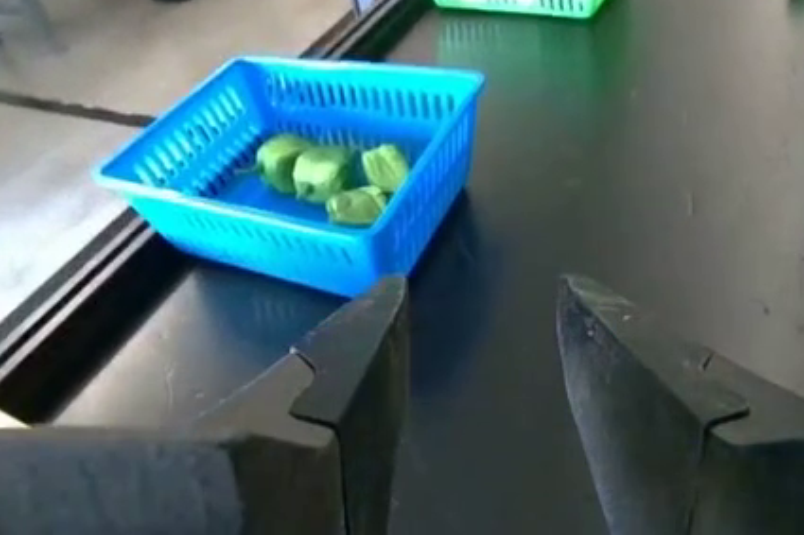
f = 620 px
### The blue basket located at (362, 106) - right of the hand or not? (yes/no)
no

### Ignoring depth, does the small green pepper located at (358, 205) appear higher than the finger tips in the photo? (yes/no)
Yes.

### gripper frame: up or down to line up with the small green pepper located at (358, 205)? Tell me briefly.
Move the gripper down.

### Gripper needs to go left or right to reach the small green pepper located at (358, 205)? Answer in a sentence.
In the photo, the small green pepper located at (358, 205) is found to the left of the gripper.

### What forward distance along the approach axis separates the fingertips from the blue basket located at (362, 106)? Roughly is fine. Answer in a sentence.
The approach-axis offset between the TCP and the blue basket located at (362, 106) is 0.22 m.

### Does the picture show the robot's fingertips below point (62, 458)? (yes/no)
No.

